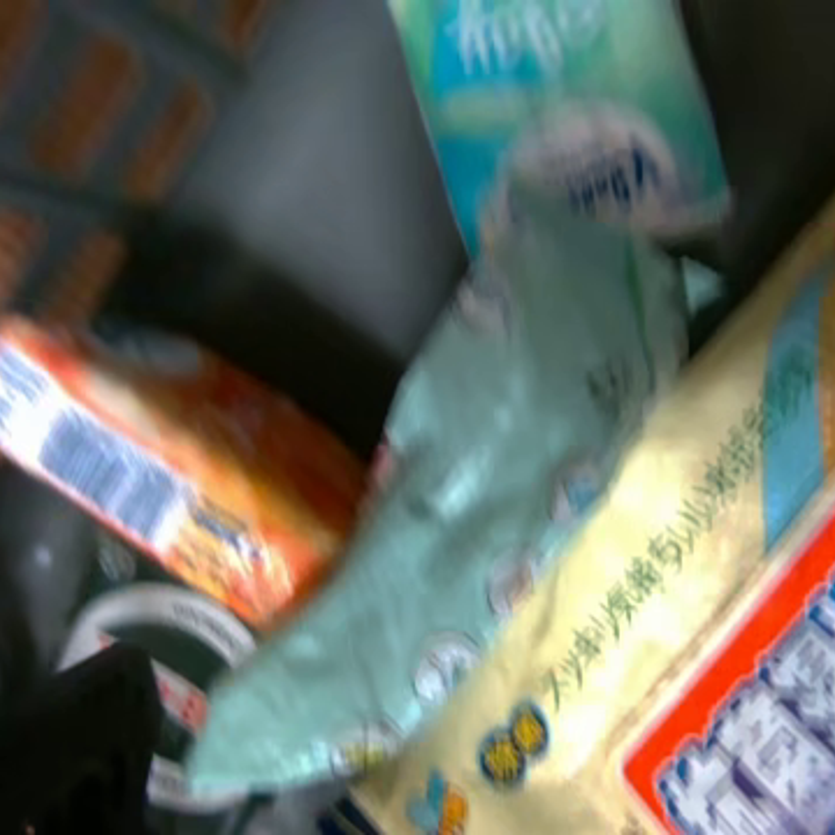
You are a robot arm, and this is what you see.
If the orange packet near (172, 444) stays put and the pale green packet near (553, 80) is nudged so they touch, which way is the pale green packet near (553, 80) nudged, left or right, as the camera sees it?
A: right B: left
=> B
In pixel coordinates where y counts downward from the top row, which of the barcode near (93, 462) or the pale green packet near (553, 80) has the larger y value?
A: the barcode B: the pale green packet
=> A
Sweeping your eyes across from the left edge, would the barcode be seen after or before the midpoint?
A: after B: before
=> B
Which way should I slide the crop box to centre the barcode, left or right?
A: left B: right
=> A
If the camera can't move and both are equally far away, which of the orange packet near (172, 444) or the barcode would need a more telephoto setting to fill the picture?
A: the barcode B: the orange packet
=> A
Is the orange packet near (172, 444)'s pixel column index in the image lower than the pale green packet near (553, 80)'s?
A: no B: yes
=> B
